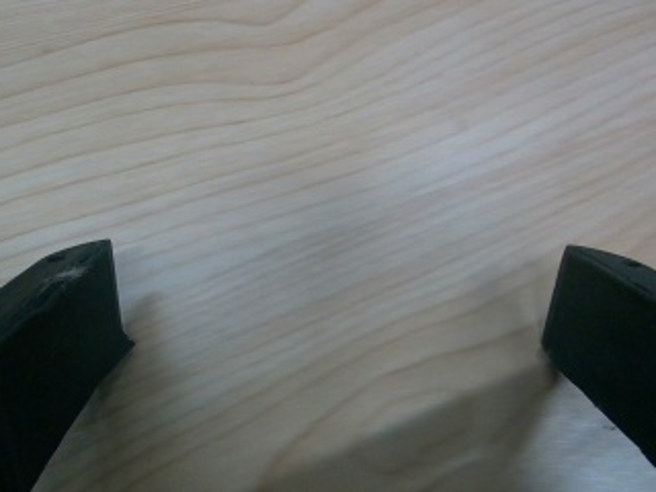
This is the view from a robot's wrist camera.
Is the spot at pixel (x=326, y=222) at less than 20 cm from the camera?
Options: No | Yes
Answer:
Yes
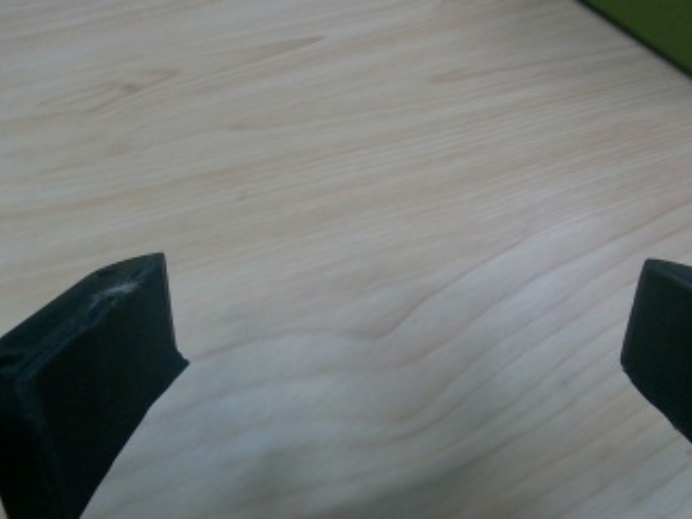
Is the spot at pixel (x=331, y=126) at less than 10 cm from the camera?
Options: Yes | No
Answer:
No
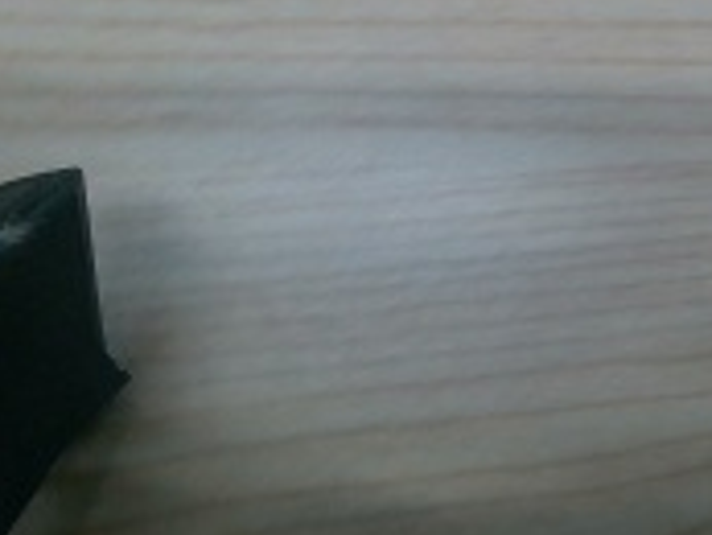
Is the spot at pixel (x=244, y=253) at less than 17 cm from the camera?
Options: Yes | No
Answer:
Yes
